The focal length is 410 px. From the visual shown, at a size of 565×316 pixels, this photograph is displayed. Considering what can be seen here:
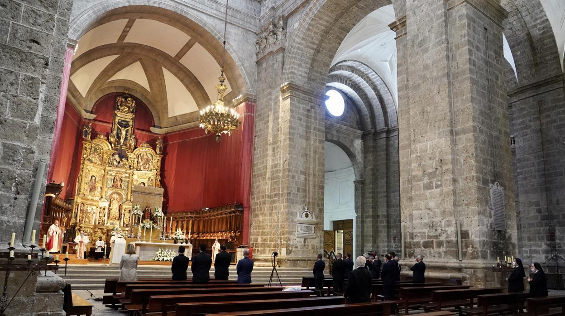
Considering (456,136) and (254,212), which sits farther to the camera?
(254,212)

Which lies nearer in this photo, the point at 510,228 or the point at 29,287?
the point at 29,287

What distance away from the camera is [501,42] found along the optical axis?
10352mm

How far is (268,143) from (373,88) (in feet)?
29.4

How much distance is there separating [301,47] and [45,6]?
40.6ft

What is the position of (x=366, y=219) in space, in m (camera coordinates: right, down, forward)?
(4.31, 3.13, 21.12)

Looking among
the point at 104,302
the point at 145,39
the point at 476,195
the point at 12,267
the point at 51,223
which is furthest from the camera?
the point at 145,39

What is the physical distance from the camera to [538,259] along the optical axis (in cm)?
1252

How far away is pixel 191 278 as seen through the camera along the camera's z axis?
1045 cm

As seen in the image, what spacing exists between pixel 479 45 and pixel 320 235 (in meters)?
8.34

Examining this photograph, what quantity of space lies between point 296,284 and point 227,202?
5321 millimetres

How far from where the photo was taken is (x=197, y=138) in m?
20.1

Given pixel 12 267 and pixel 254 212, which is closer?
pixel 12 267

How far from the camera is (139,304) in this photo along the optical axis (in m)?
5.47

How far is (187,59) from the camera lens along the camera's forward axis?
19.3 m

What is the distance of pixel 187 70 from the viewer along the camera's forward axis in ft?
65.5

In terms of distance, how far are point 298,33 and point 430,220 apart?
30.4ft

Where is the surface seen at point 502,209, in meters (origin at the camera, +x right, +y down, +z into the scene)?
(4.80, 1.12, 9.01)

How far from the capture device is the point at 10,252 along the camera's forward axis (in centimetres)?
336

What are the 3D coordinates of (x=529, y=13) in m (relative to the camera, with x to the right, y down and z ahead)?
(7.82, -4.57, 13.06)

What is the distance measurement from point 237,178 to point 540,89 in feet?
36.1

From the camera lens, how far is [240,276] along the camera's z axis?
295 inches

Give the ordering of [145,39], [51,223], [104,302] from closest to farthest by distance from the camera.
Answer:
[104,302] → [51,223] → [145,39]
